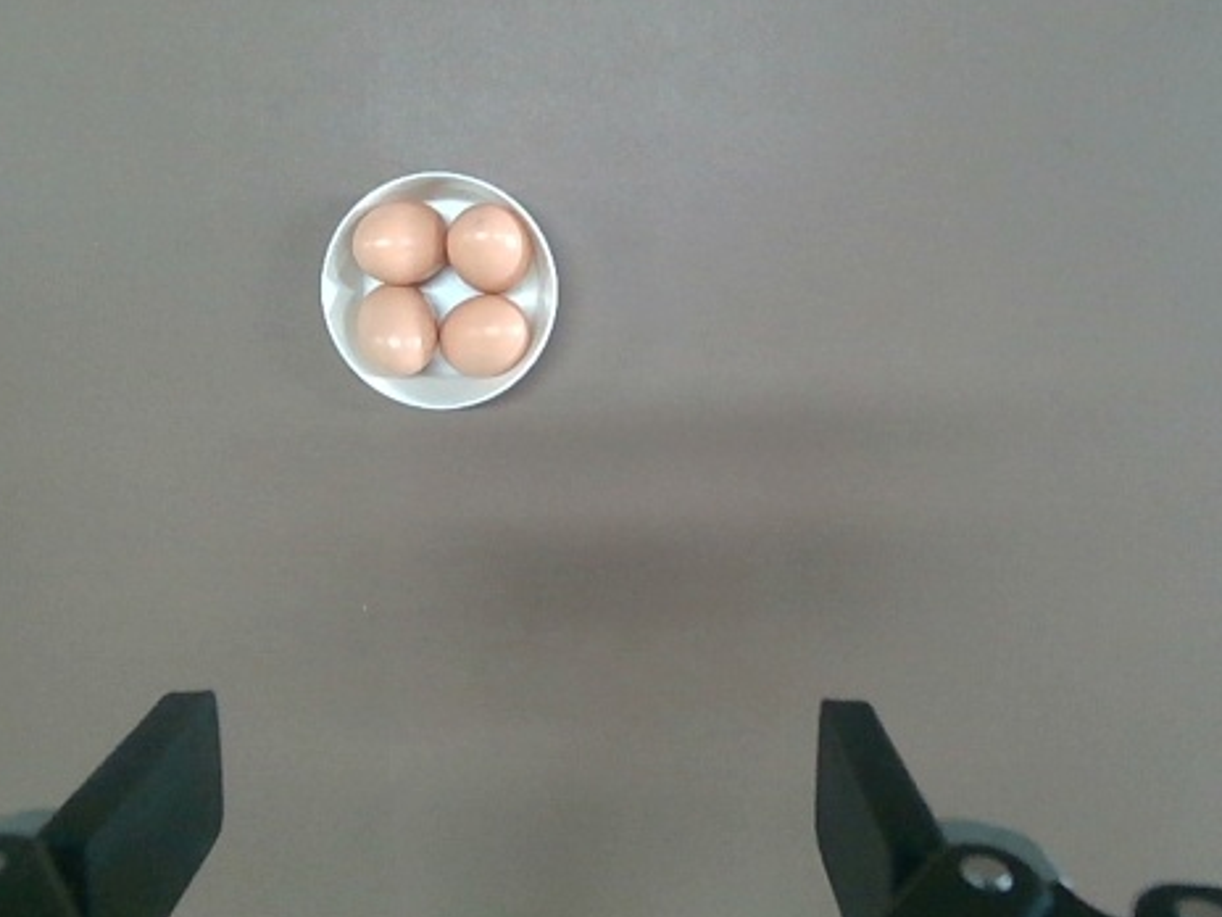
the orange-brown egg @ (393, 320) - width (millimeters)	40
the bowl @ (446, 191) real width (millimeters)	120
